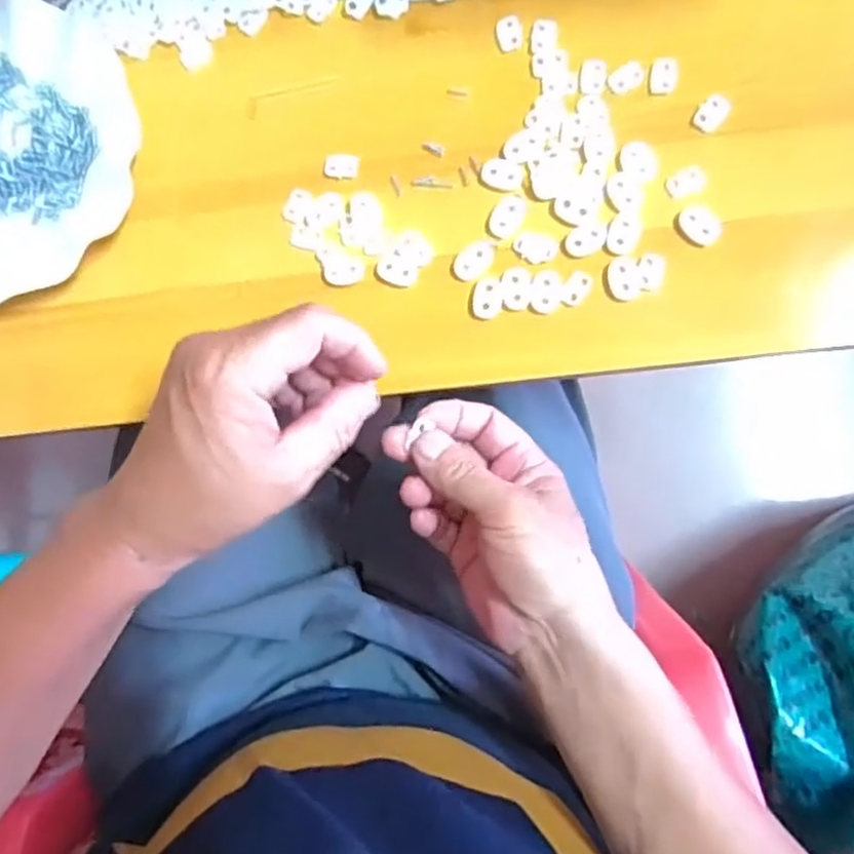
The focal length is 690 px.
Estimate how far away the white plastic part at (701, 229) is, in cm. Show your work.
Edges: (683, 209), (716, 242)
Physical size ≈ 2.5 cm
Size in the image = sqrt((716 - 683)^2 + (242 - 209)^2) = 47 px
Distance from the camera = focal length * physical size / size in the image = 690 * 2.5 / 47 = 36.7 cm
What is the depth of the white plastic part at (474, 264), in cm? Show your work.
Edges: (454, 277), (496, 245)
Physical size ≈ 2.9 cm
Size in the image = sqrt((496 - 454)^2 + (277 - 245)^2) = 53 px
Distance from the camera = focal length * physical size / size in the image = 690 * 2.9 / 53 = 37.8 cm
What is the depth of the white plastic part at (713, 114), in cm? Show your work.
Edges: (723, 95), (700, 132)
Physical size ≈ 2.3 cm
Size in the image = sqrt((723 - 700)^2 + (132 - 95)^2) = 44 px
Distance from the camera = focal length * physical size / size in the image = 690 * 2.3 / 44 = 36.1 cm
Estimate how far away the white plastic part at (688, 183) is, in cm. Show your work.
Edges: (666, 191), (705, 175)
Physical size ≈ 2.3 cm
Size in the image = sqrt((705 - 666)^2 + (191 - 175)^2) = 42 px
Distance from the camera = focal length * physical size / size in the image = 690 * 2.3 / 42 = 37.8 cm
